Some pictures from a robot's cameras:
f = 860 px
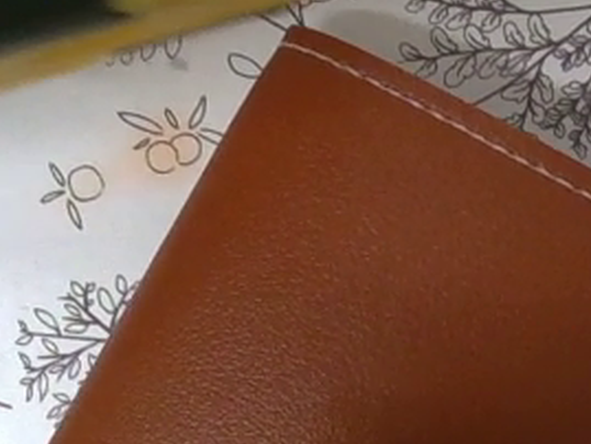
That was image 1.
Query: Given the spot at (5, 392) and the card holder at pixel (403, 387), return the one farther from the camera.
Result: The spot at (5, 392).
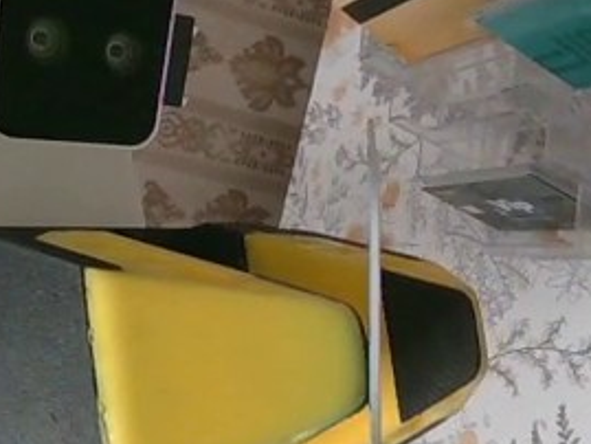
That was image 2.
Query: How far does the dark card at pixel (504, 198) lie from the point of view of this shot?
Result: 390 millimeters.
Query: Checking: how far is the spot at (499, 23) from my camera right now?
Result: 320 millimeters.
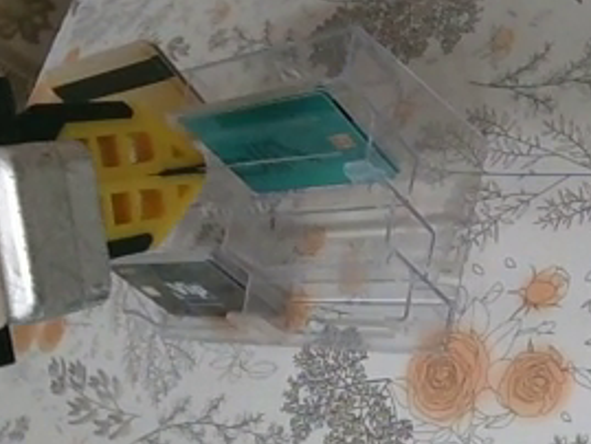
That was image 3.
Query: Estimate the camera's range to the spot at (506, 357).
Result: 340 millimeters.
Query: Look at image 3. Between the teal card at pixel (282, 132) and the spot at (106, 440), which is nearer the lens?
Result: The teal card at pixel (282, 132).
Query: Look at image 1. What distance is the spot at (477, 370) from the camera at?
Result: 105 millimeters.
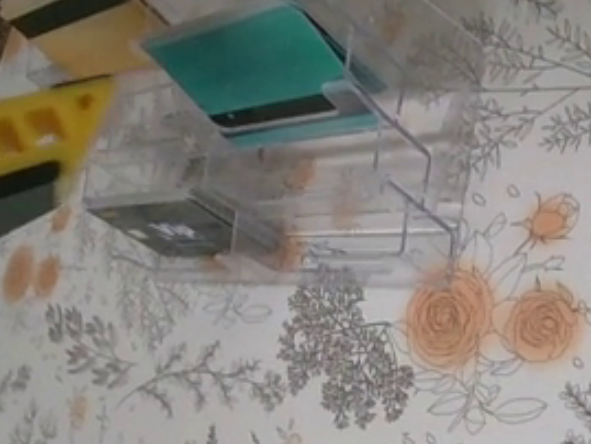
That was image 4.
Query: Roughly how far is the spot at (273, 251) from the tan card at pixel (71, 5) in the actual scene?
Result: 140 millimeters.
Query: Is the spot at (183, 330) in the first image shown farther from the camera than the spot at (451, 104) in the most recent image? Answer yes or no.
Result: No.
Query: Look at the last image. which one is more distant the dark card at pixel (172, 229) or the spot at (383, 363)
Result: The dark card at pixel (172, 229).
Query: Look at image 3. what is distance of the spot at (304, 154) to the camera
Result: 364 millimeters.
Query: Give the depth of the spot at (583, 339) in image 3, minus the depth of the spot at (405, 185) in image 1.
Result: 210 millimeters.
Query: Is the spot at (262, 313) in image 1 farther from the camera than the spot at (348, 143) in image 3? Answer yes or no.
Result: No.
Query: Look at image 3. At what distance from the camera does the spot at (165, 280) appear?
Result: 452 millimeters.
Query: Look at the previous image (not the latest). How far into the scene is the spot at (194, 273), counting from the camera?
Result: 429 millimeters.
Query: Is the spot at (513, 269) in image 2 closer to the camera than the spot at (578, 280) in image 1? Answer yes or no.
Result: No.
